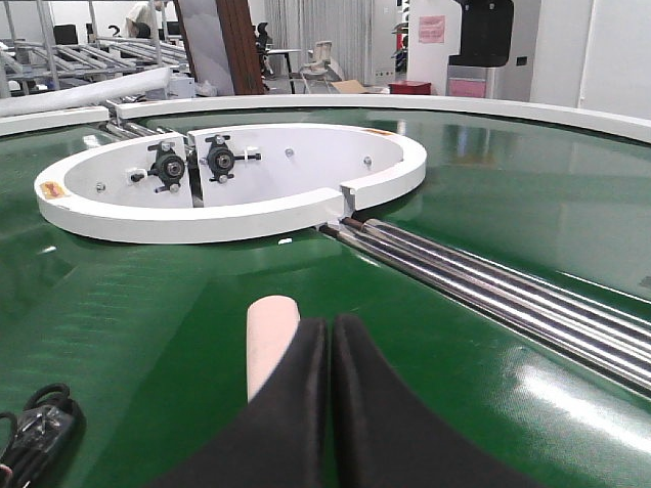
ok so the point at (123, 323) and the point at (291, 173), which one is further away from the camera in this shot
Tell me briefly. The point at (291, 173) is further away.
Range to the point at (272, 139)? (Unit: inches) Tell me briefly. Estimated at 45.3 inches.
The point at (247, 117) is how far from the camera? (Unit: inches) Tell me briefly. Estimated at 60.5 inches.
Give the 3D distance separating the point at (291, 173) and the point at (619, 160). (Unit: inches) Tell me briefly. approx 26.1 inches
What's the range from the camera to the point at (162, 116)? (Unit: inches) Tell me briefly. Estimated at 61.8 inches.
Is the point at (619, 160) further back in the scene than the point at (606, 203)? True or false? true
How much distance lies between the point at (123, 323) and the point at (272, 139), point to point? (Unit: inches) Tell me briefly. That's roughly 29.6 inches.
